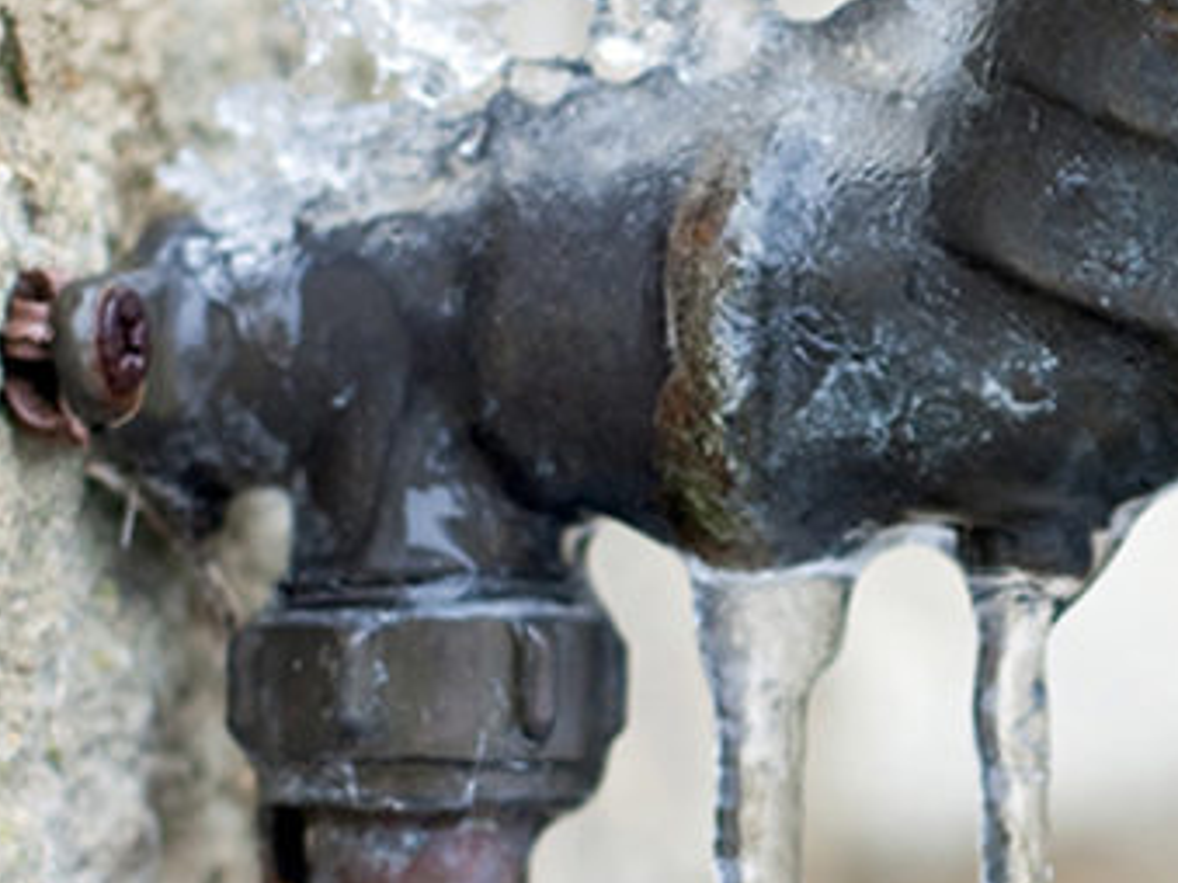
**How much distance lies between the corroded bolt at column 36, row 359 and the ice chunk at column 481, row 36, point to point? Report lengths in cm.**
4.7 cm

